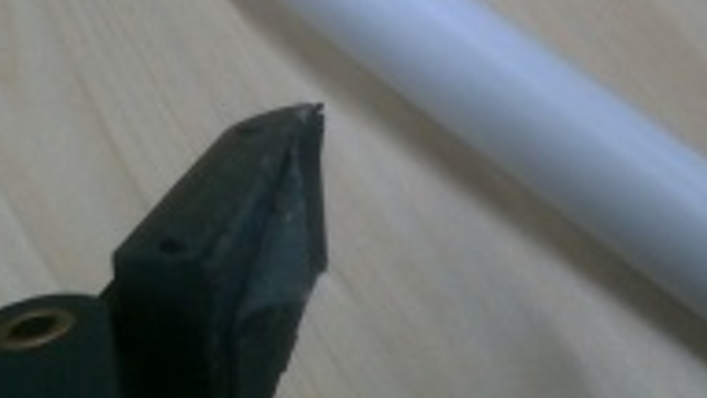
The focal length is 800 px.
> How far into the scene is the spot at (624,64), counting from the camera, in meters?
0.174 meters, roughly.
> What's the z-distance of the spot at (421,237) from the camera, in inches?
It's roughly 6.4 inches from the lens.
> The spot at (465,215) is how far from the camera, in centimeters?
16.4 centimeters or so.
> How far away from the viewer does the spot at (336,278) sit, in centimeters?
Somewhere near 16.0 centimeters.
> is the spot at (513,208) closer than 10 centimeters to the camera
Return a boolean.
False
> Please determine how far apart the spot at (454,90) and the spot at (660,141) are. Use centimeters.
4.0 centimeters
